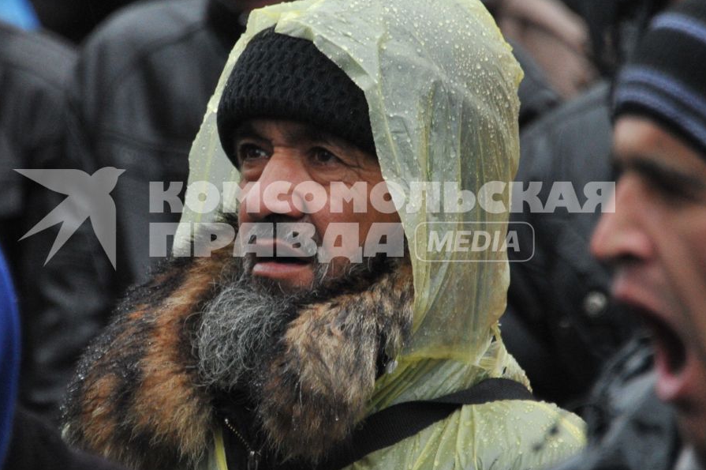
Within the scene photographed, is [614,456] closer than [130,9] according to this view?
Yes

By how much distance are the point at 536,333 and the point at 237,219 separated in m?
1.85

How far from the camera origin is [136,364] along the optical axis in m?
6.40

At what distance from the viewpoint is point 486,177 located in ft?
21.4

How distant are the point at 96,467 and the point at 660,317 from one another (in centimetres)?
105

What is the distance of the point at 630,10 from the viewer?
8.96 meters

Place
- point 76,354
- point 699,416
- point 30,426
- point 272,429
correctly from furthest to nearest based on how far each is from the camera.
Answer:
point 76,354 → point 272,429 → point 30,426 → point 699,416

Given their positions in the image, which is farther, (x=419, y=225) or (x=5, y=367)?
(x=419, y=225)

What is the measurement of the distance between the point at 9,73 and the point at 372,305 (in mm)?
3709

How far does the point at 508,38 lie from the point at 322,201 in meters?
5.11

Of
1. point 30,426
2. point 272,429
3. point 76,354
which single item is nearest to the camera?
point 30,426

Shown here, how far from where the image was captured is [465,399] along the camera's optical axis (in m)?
6.23

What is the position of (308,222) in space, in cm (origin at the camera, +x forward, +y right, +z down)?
(649, -8, -2)

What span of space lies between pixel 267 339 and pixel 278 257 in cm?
38

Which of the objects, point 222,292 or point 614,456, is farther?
point 222,292

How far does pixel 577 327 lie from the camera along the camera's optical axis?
27.8 ft

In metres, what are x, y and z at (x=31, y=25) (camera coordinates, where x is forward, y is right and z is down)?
(11.96, -1.02, -0.67)

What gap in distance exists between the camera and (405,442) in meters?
6.12

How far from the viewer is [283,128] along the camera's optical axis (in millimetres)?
6584

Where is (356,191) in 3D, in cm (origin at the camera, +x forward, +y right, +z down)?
(652, 1, -8)

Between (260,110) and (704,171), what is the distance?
250 cm

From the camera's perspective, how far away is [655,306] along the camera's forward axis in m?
4.16

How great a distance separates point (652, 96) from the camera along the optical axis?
13.8 ft
